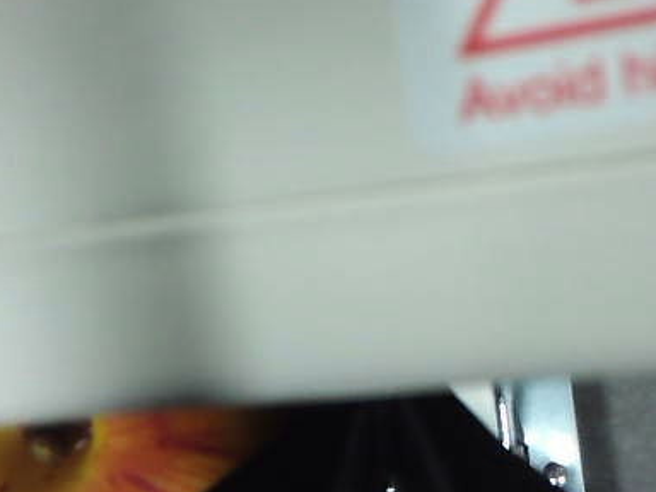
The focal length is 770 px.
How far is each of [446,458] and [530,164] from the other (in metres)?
0.059

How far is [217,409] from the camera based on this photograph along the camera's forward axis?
11.5 cm

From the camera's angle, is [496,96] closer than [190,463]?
Yes

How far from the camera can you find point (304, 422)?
10.2 cm

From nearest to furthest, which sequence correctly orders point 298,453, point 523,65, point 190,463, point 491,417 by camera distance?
1. point 523,65
2. point 298,453
3. point 190,463
4. point 491,417

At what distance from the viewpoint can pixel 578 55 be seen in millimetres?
40

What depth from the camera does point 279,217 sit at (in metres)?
0.045

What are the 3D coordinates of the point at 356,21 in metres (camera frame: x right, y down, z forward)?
(0.002, -0.013, 0.043)

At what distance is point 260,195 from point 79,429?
3.46 inches

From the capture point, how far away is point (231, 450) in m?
0.114

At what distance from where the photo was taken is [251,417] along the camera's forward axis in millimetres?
115

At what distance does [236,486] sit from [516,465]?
33mm

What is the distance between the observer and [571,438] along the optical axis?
22.4 centimetres

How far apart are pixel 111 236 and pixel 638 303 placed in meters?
0.031

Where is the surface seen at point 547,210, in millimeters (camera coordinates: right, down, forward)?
(12, -2, 41)

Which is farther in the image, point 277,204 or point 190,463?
point 190,463

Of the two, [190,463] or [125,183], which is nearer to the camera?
[125,183]

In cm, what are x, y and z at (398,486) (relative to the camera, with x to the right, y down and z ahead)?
(1.0, 3.5, 11.3)

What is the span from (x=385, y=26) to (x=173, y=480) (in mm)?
89

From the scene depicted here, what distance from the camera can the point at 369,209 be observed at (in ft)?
0.143

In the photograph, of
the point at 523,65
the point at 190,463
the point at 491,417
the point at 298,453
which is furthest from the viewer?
the point at 491,417

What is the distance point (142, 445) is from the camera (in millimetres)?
116
